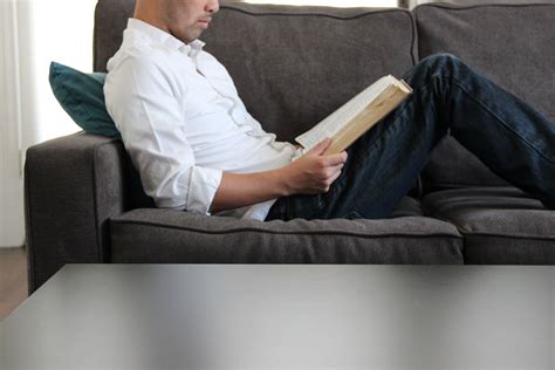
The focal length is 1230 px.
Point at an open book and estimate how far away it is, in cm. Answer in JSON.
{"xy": [357, 115], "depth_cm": 274.8}
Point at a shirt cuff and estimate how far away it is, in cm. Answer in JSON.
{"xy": [203, 189], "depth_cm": 262.4}
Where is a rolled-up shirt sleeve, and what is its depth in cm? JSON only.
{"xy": [158, 135], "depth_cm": 260.0}
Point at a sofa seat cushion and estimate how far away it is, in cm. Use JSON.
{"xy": [279, 240], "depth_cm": 251.2}
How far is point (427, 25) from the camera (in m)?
3.279
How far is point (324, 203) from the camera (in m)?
2.758
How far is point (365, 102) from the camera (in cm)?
275.8
